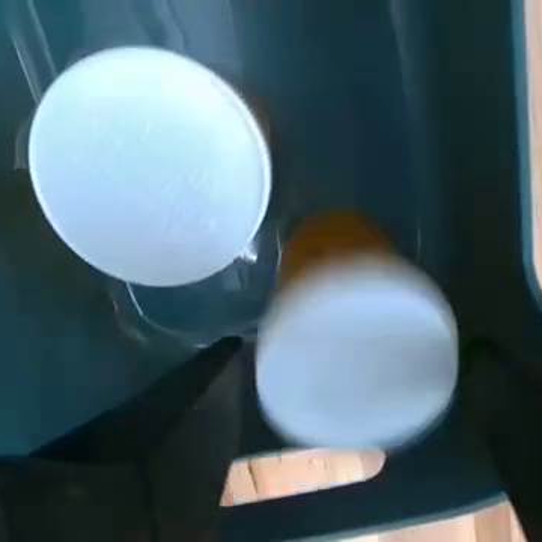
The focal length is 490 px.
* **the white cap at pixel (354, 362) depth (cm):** 9
